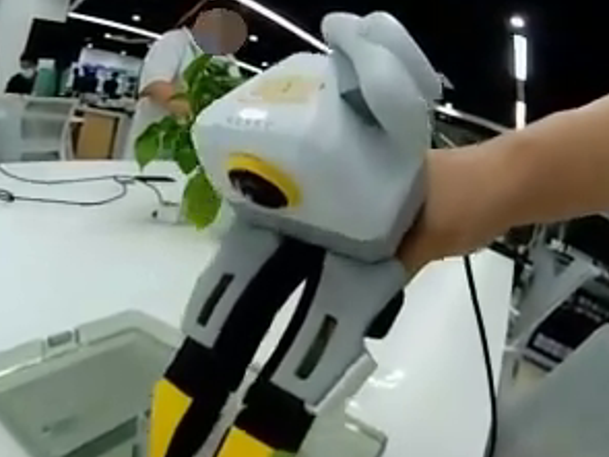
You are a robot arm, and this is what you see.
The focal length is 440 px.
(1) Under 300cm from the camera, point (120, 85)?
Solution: nope
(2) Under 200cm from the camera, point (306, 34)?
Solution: nope
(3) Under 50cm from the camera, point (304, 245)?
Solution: yep
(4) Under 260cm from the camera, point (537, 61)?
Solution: nope
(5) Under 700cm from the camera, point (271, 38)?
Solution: yep
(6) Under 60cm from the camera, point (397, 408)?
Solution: yep
